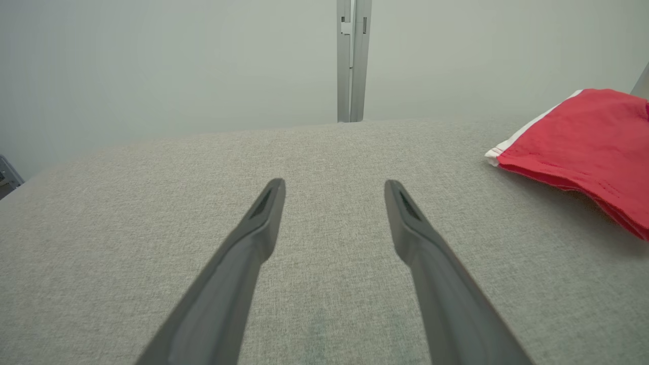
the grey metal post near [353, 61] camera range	63.7 centimetres
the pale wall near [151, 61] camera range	58.3 centimetres
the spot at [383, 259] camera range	18.6 centimetres
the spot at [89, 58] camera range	56.0 centimetres
